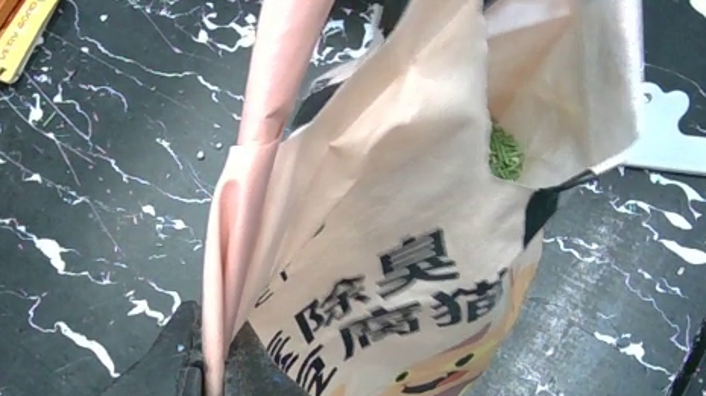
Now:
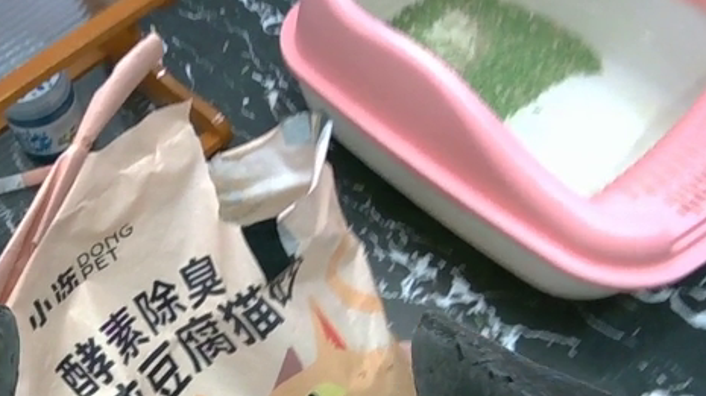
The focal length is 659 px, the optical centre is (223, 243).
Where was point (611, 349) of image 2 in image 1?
hidden
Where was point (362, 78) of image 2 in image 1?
out of view
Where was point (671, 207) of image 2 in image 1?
out of view
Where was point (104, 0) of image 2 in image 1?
out of view
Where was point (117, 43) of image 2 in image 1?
out of view
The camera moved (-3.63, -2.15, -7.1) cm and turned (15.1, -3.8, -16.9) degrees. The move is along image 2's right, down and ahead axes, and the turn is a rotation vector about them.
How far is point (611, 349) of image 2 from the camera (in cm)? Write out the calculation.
Match in image 1: hidden, so can't triangulate
Depth by eye ~ 46.3 cm
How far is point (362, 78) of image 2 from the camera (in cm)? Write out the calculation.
Match in image 1: out of view, so can't triangulate
Depth by eye ~ 47.6 cm
